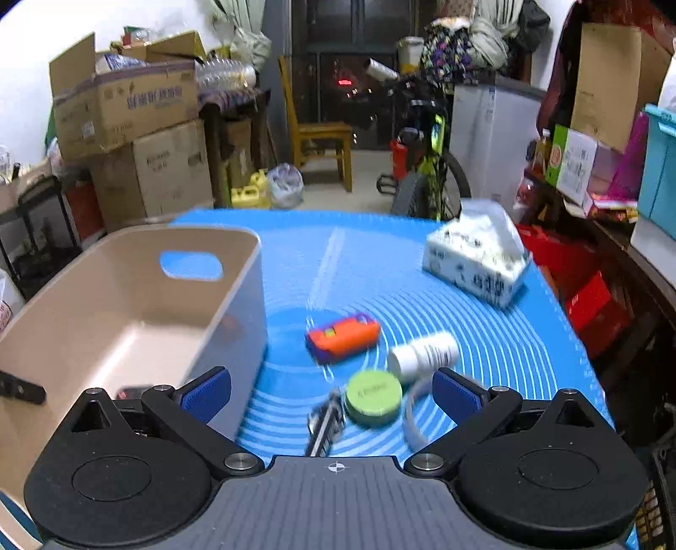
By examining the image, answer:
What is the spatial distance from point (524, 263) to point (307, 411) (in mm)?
318

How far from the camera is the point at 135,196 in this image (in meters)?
0.80

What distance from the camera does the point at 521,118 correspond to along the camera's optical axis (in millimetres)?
1030

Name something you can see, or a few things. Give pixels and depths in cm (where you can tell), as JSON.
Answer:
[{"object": "pale band", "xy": [409, 419]}, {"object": "bin", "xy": [127, 296], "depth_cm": 31.6}, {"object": "white pill bottle", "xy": [425, 358], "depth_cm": 26.5}, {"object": "orange case", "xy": [343, 336], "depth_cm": 30.7}, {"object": "tissue pack", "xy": [478, 262], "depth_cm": 36.3}, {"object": "green round tin", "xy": [374, 396], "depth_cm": 25.2}]

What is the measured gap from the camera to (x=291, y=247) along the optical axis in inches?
19.19

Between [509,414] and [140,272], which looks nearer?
[509,414]

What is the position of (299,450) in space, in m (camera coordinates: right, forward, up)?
(-0.030, 0.230, -0.120)

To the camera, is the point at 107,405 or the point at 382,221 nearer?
the point at 107,405

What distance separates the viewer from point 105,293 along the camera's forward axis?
11.21 inches

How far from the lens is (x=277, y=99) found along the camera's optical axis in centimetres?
181.0

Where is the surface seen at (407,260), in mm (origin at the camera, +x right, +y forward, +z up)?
(103, 456, 56)

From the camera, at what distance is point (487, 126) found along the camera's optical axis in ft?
3.75

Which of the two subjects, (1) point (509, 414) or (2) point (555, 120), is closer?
(1) point (509, 414)

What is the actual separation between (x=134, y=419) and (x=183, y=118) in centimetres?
116.3

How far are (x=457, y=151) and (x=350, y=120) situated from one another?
1640mm

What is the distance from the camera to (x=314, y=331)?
12.30 inches

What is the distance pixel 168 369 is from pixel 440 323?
0.30m

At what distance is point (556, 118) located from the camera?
0.82 m
